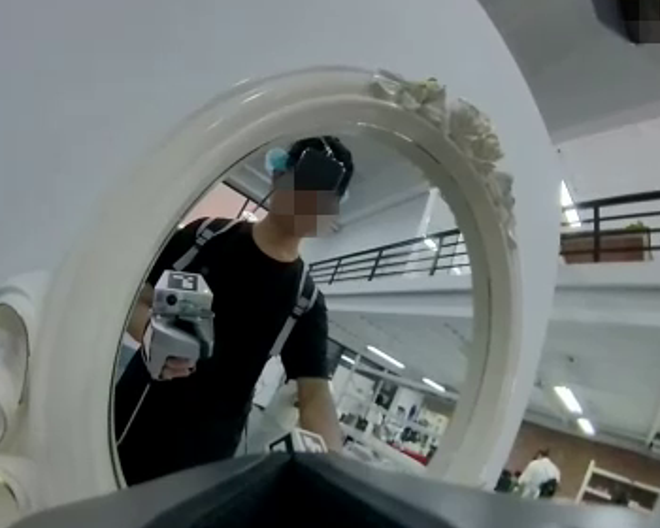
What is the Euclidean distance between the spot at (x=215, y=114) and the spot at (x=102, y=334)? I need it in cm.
About 17.7 cm
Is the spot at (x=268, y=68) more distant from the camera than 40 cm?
No
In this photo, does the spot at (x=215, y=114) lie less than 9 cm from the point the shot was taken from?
No
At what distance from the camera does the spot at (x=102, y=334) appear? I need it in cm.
About 14.5 cm
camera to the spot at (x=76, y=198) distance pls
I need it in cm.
About 15.4 cm
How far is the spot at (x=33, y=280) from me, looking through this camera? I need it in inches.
About 5.1 in
